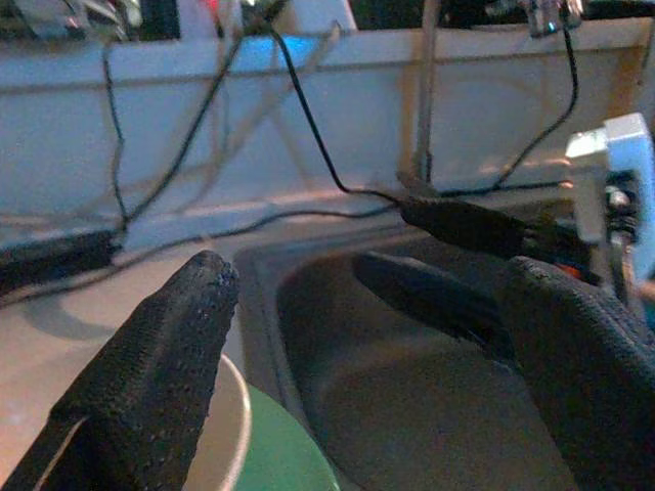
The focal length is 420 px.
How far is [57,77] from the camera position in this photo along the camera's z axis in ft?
1.394

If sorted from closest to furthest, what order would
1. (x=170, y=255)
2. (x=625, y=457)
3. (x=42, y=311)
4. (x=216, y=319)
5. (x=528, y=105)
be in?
(x=625, y=457), (x=216, y=319), (x=42, y=311), (x=170, y=255), (x=528, y=105)

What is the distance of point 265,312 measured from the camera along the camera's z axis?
0.396m

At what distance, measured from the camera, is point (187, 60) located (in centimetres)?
44.5

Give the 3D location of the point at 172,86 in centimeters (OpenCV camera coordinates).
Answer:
(-17.3, -17.8, 45.8)

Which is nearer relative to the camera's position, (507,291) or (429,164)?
(507,291)

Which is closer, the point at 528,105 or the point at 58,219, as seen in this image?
the point at 58,219

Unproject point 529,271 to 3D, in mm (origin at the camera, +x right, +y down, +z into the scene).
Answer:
(44, 5, 91)

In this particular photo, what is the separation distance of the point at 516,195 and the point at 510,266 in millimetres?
564

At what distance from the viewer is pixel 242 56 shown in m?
0.460

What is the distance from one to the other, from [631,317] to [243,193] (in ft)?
1.669

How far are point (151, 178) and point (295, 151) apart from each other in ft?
0.580

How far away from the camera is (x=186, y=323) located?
0.073 m

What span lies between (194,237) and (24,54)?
0.251 metres

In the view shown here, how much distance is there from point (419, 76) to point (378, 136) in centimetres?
9.1

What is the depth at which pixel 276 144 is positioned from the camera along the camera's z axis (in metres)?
0.523

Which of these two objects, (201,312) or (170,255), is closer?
(201,312)

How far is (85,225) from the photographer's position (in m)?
0.491

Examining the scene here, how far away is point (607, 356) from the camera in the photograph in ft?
0.218

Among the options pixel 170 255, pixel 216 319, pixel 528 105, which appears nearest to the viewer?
pixel 216 319

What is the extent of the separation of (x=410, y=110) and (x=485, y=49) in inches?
4.76

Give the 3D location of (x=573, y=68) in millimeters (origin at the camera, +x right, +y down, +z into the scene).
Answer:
(338, -247, 567)

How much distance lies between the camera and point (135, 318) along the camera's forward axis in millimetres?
72
